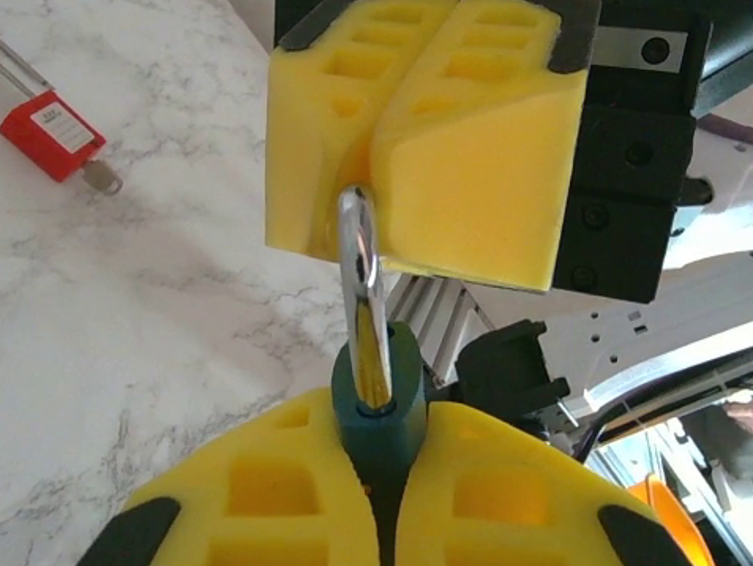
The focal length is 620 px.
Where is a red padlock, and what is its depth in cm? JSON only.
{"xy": [56, 138], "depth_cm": 36.1}
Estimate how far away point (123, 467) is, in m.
0.313
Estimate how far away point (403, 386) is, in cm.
7.6
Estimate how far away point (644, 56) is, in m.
0.143
